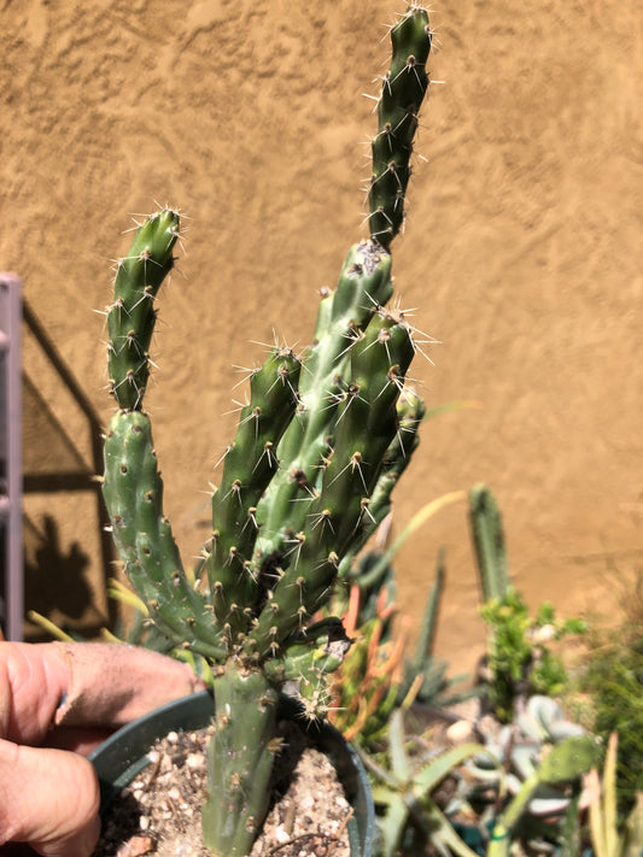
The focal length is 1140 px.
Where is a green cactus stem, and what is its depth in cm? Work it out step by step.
Position in the image: (151, 536)
Edges: (112, 418), (209, 657)
Size in the image = sqrt((209 - 112)^2 + (657 - 418)^2) = 258 px
Real size ≈ 7.5 cm
Depth = focal length * real size / size in the image = 1140 * 7.5 / 258 = 33.1 cm
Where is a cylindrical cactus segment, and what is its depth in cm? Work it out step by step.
Position in the image: (340, 483)
Edges: (275, 655), (401, 320)
Size in the image = sqrt((401 - 275)^2 + (655 - 320)^2) = 358 px
Real size ≈ 9.6 cm
Depth = focal length * real size / size in the image = 1140 * 9.6 / 358 = 30.6 cm
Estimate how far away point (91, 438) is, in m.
0.492
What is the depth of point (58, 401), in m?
0.482
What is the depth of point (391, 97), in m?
0.329
